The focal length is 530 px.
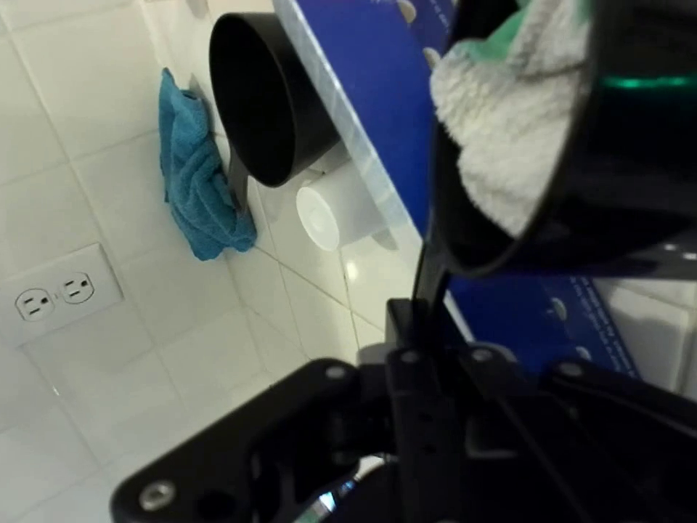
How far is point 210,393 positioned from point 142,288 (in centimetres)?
18.5

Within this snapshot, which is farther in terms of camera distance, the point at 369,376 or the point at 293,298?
the point at 293,298

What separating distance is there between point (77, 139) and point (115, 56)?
8.6 centimetres

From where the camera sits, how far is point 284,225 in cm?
44.4

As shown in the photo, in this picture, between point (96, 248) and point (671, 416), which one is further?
point (96, 248)

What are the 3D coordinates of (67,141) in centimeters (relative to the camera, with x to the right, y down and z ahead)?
(-26.6, -11.3, 49.1)

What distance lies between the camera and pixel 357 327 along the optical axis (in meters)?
0.418

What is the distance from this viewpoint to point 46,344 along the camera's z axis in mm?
536

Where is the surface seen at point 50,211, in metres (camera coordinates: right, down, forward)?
(-0.287, -0.048, 0.500)

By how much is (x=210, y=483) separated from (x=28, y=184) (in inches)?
19.47

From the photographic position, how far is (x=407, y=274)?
325 millimetres

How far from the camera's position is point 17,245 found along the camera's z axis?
1.612ft

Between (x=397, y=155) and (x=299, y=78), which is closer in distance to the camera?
(x=397, y=155)

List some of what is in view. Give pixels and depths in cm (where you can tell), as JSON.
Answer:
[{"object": "bunched cloth", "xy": [512, 123]}, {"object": "small white cylinder", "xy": [337, 206], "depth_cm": 27.3}, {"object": "black cup", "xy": [661, 171]}, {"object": "blue box", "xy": [382, 94], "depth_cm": 18.0}]

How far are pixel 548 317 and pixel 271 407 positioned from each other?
0.121 metres

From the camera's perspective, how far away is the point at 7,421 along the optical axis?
1.758 ft

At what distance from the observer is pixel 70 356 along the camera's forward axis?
55.5 cm

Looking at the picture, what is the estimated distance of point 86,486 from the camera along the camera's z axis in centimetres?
61.9
